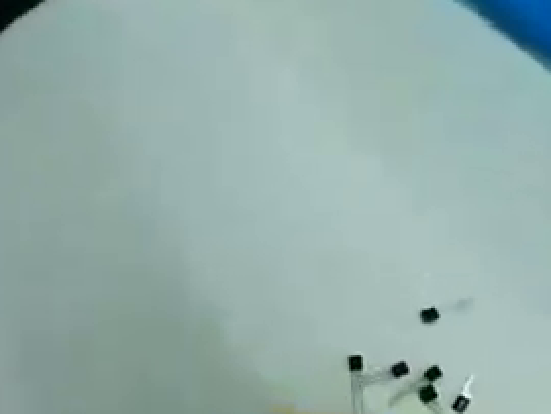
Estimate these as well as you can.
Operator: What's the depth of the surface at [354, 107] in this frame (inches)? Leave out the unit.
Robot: 7.1
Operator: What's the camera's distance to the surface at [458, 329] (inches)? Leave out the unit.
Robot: 5.0
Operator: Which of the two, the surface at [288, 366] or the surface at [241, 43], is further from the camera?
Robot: surface at [241, 43]
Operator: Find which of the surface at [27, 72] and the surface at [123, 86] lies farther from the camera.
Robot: surface at [27, 72]
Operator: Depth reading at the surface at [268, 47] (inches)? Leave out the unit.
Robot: 8.3
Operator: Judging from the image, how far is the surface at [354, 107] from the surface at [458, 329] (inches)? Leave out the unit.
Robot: 4.0
